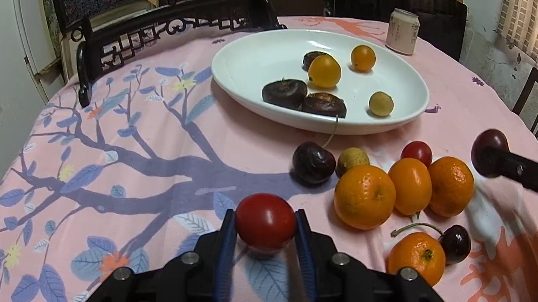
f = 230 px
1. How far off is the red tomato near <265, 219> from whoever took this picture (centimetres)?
Estimated at 10.4 centimetres.
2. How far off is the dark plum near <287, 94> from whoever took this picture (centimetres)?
Estimated at 19.6 centimetres.
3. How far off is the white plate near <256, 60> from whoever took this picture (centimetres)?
Estimated at 29.6 centimetres.
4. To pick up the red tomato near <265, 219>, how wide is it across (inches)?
I'd put it at 1.1 inches.
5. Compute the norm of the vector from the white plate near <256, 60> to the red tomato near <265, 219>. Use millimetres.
Straight line: 250 millimetres.
